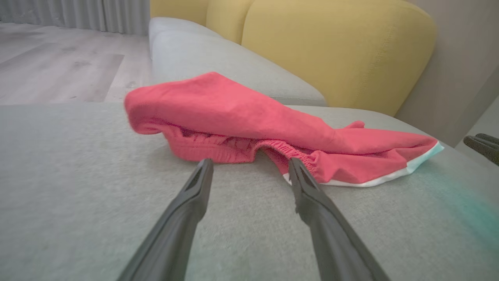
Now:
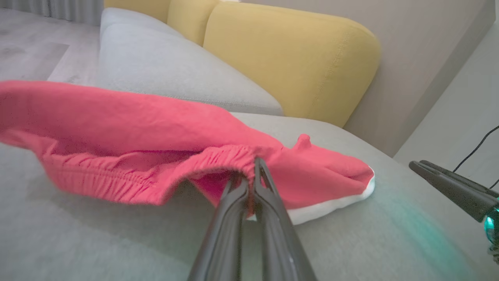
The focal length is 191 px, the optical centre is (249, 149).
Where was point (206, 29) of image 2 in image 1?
[244, 28]
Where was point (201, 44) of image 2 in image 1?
[239, 43]
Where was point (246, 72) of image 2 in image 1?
[286, 65]
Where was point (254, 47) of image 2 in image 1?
[294, 39]
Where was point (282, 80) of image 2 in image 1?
[324, 71]
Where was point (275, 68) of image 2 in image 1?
[317, 58]
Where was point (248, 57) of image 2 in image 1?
[288, 50]
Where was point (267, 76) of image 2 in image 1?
[308, 68]
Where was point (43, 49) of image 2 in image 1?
[103, 60]
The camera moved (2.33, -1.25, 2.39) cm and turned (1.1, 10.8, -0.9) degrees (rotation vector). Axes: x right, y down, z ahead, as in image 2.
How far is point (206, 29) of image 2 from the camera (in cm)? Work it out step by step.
Match in image 1: (244, 28)
Lens distortion: small
Without the rotation = (244, 28) rotated by (-1.1, -10.8, 0.9) degrees = (210, 30)
Disparity in x = 210 - 206 = 4 px, too small to triangulate
Depth ~ 127.2 cm
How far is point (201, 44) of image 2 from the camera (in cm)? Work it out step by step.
Match in image 1: (239, 43)
Lens distortion: small
Without the rotation = (239, 43) rotated by (-1.1, -10.8, 0.9) degrees = (204, 45)
Disparity in x = 204 - 201 = 3 px, too small to triangulate
Depth ~ 131.7 cm
